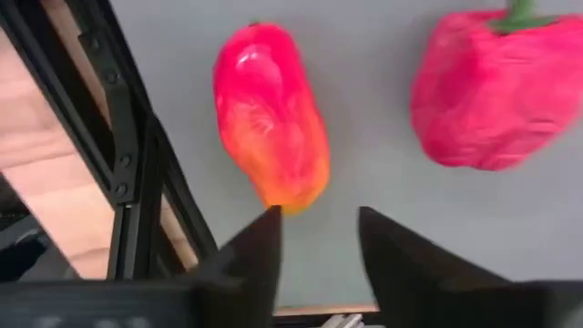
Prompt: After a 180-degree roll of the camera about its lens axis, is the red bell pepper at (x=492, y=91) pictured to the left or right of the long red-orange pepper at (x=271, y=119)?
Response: left

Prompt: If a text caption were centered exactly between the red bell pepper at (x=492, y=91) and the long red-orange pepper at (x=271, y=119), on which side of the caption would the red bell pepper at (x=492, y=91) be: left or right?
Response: right

